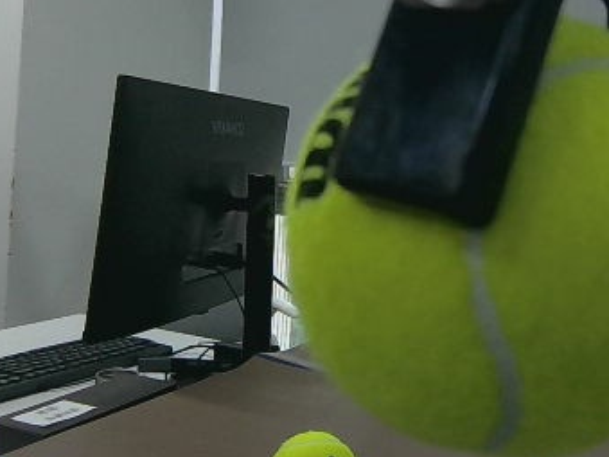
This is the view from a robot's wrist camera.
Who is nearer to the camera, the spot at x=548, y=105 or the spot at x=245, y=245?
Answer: spot at x=548, y=105
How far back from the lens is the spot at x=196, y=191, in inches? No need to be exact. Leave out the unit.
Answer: 46
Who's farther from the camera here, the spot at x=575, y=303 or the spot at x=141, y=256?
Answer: spot at x=141, y=256
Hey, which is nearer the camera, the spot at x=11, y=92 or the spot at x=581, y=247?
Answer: spot at x=581, y=247
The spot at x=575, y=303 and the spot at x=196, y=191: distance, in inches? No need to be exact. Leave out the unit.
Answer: 42
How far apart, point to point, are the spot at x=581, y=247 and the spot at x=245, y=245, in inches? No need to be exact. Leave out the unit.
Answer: 43
